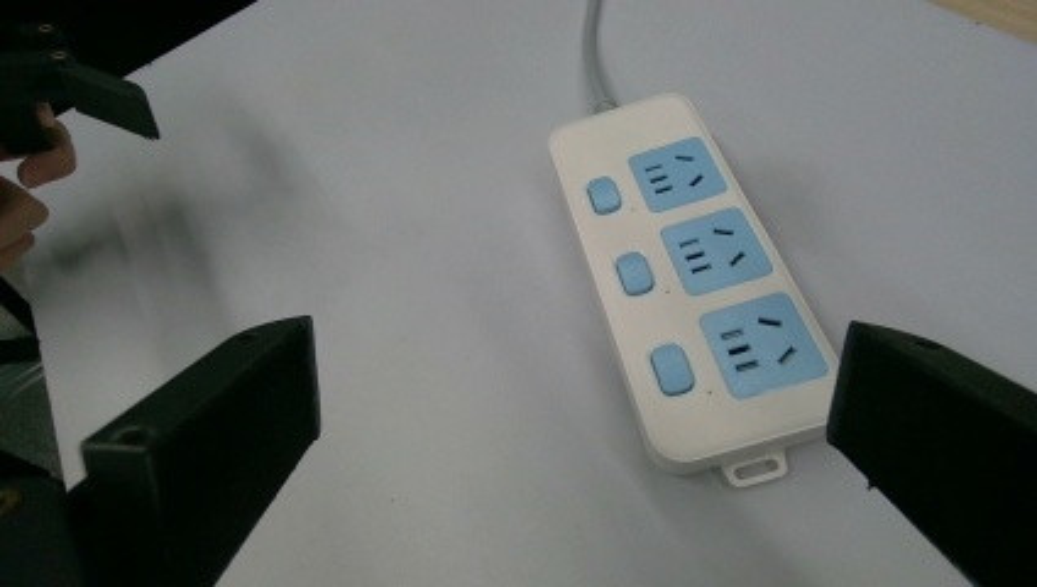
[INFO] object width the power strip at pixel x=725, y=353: 6.8 centimetres
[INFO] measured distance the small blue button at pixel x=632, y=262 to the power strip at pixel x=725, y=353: 5.0 centimetres
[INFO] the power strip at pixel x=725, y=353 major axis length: 17.4 centimetres
